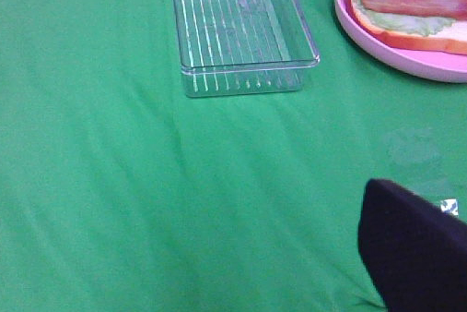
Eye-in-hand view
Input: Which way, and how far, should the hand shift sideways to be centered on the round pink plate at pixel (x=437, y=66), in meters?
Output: right: 0.261
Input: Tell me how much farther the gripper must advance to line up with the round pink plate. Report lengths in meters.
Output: 0.326
